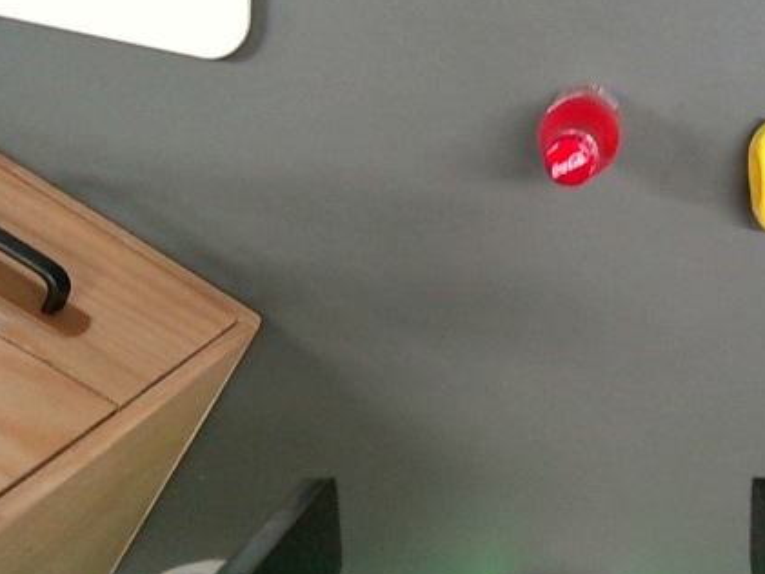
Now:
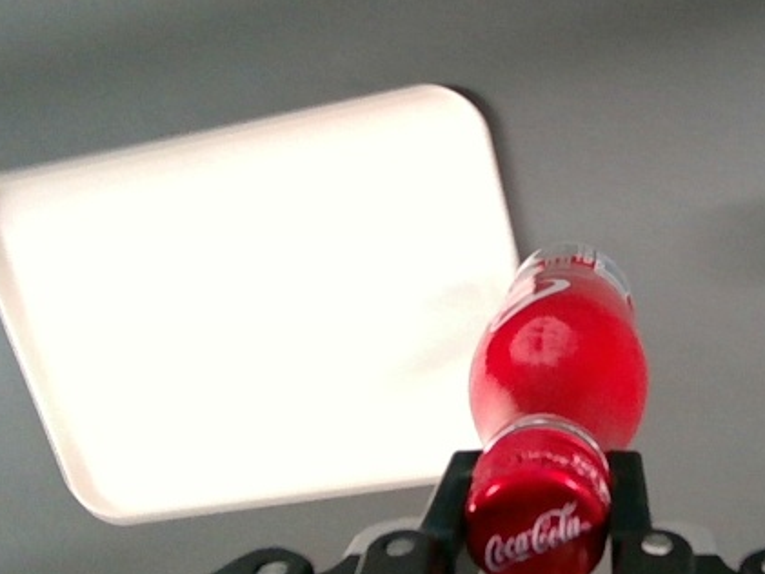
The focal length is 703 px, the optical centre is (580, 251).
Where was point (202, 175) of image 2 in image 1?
out of view
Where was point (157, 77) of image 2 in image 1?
out of view
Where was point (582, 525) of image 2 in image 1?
moved
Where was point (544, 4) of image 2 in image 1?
out of view
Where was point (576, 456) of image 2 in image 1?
moved
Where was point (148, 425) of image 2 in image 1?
out of view
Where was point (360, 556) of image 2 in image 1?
on the gripper
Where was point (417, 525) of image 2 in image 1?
on the gripper
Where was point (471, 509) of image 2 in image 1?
on the gripper
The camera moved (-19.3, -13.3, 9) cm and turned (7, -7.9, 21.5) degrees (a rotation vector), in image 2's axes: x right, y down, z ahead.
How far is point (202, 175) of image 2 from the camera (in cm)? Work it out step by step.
In image 1: out of view, so can't triangulate
Estimated depth: about 46.4 cm
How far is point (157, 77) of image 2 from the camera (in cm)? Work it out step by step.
In image 1: out of view, so can't triangulate
Estimated depth: about 45.2 cm
